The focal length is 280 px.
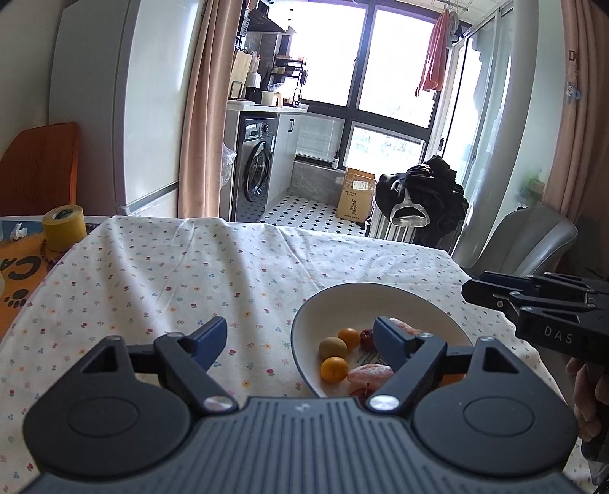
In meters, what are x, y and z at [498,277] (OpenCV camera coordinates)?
(0.171, 0.021, 0.201)

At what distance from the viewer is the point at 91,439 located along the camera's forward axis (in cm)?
3.7

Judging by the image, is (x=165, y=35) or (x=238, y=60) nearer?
(x=165, y=35)

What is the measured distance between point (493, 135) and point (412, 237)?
669 millimetres

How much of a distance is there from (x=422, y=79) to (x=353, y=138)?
1044mm

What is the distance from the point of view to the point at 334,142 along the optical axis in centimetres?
274.9

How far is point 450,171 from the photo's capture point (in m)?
1.147

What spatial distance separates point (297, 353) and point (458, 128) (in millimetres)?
2099

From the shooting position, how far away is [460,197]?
111.9 centimetres

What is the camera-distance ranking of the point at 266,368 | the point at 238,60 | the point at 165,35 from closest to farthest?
the point at 266,368 → the point at 165,35 → the point at 238,60

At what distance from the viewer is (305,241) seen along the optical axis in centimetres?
50.5

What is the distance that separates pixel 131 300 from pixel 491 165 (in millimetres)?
1412

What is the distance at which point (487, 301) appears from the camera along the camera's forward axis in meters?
0.175

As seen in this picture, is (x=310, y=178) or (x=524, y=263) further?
(x=310, y=178)

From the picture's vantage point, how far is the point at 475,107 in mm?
1370

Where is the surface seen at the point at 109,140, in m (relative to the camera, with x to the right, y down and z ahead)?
(-0.637, -0.375, 0.728)

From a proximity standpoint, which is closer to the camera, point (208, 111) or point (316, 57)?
point (208, 111)

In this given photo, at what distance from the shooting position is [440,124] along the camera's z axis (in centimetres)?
220.4

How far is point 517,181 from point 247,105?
1.501 metres

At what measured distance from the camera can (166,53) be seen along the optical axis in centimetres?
73.7

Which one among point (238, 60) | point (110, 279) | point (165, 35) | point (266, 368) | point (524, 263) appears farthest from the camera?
point (238, 60)

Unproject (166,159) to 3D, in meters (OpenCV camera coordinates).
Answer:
(-0.538, -0.375, 0.998)

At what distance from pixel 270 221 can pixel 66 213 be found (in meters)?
1.942
